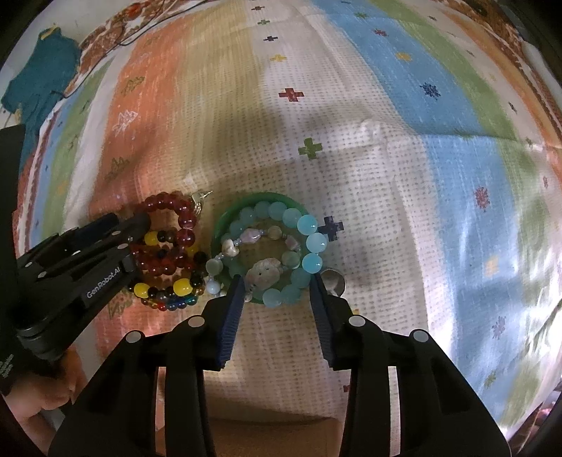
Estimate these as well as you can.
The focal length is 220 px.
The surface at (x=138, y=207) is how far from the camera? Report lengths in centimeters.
Roughly 15.8 centimeters.
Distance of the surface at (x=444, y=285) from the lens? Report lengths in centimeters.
Roughly 11.7 centimeters.
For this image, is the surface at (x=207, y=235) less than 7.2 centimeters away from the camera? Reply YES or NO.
NO
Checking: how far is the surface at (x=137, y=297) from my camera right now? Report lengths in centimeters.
I'd say 14.3 centimeters.
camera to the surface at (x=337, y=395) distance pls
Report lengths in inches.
The depth is 4.6 inches.
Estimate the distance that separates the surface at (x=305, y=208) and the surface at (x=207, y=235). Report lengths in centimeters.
That's roughly 7.2 centimeters.
